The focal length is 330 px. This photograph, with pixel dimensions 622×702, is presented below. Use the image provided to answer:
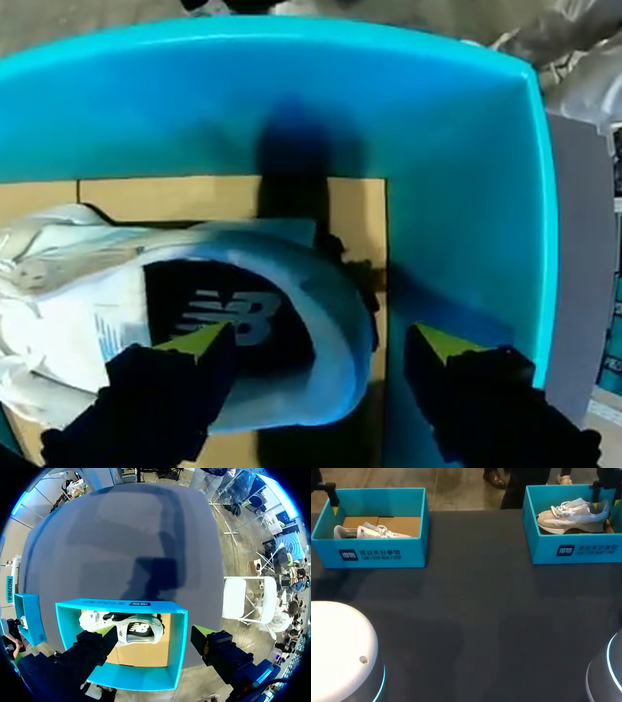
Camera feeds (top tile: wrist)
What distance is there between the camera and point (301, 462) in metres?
0.217

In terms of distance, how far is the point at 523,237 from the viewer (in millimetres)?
93

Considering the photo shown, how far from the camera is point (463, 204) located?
129 millimetres

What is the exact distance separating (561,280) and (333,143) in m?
0.278

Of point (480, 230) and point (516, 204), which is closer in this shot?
point (516, 204)

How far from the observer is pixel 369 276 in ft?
0.715

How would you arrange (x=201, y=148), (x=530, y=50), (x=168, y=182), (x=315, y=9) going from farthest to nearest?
(x=315, y=9) > (x=530, y=50) > (x=168, y=182) > (x=201, y=148)

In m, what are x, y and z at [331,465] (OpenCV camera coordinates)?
(0.015, 0.190, 0.221)

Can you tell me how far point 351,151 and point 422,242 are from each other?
0.061m

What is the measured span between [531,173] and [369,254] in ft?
0.454

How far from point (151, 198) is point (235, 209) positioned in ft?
0.186

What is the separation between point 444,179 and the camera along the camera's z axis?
14.2cm

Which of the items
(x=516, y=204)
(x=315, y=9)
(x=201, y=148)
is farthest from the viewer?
(x=315, y=9)

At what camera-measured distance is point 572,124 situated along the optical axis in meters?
0.255

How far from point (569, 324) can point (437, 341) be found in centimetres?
29.8

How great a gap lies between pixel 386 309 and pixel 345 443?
0.116 metres

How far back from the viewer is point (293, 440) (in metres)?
0.215

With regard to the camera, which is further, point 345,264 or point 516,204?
point 345,264

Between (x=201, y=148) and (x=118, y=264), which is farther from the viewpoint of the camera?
(x=201, y=148)

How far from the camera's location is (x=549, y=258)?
84 millimetres

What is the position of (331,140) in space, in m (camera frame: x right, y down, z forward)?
(0.009, -0.041, 0.142)

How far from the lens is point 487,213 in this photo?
0.365 ft

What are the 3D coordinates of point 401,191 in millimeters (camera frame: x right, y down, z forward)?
(55, -25, 191)
